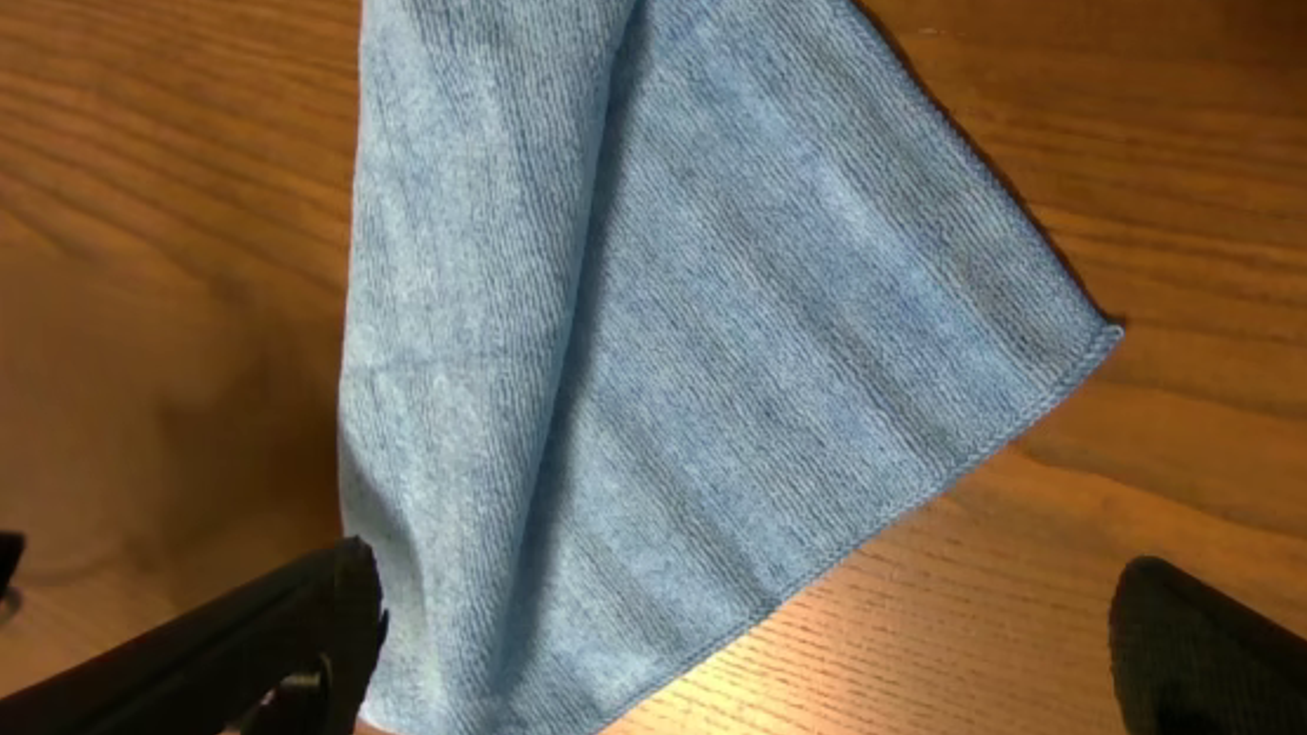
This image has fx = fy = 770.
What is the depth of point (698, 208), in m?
0.229
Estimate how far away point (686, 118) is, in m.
0.227
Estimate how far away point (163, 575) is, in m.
0.321
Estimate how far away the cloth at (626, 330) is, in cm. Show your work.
True size ≈ 24.4 cm
Edges: (347, 330), (1115, 330)
Size in the image = 1115 - 347 = 768 px
Depth = focal length * true size / size in the image = 770 * 24.4 / 768 = 24.5 cm
